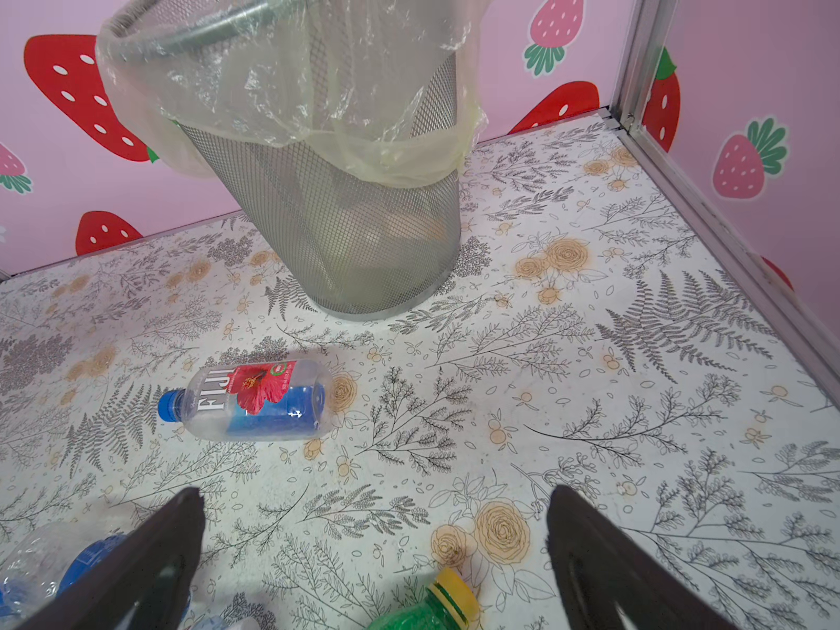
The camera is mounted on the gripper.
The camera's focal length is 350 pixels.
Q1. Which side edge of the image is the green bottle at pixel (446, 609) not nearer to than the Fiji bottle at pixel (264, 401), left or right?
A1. left

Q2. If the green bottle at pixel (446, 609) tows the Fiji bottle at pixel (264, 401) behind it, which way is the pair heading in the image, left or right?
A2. right

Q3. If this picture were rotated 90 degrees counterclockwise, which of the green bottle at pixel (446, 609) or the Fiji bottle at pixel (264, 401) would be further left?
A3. the Fiji bottle

